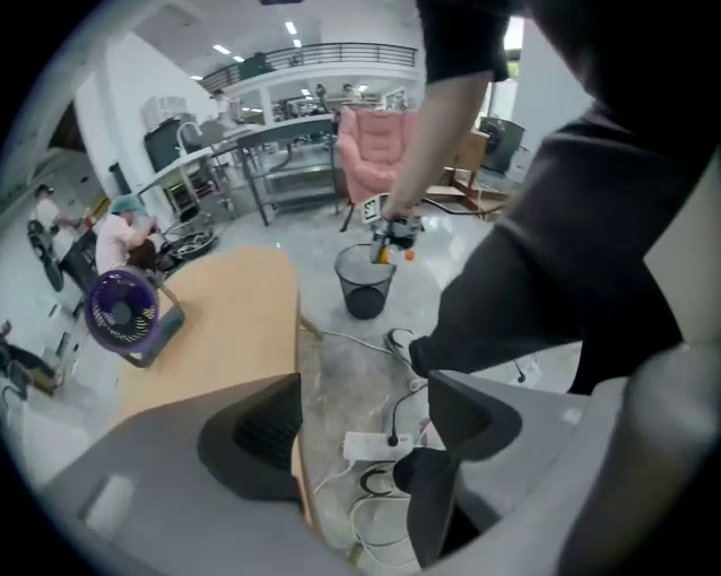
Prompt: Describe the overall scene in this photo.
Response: The photo shows a bright indoor workspace with a grey floor, seen through a wide fisheye lens. A purple fan sits on a light wooden table at left, while a person in dark clothes at right reaches toward a black mesh wastebasket. A pink armchair, metal tables and other people are in the background, with a railed upper level above.

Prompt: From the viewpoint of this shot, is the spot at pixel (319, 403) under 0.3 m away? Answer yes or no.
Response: No.

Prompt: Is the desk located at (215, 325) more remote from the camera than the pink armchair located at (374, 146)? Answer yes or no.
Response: No.

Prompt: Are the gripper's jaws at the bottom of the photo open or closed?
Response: They are open.

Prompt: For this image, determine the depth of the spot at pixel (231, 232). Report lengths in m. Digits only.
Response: 1.358

